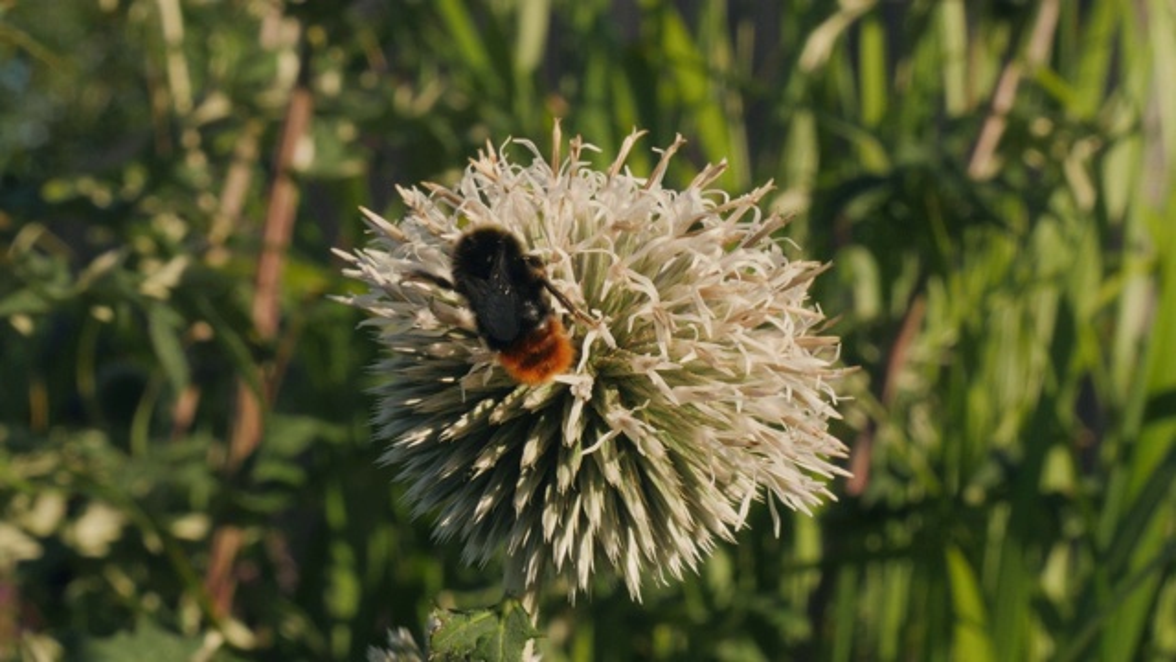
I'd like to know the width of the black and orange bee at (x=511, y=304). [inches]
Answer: Something like 0.3 inches.
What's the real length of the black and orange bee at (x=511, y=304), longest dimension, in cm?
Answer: It's about 1.7 centimetres long.
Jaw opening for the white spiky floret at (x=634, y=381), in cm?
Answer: Around 5.3 centimetres across.
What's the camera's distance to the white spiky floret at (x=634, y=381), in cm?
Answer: Maybe 23.3 centimetres.
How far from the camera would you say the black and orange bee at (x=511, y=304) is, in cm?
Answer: Approximately 22.1 centimetres.
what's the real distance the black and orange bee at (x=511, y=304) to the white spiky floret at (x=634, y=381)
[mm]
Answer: 19 millimetres or so.
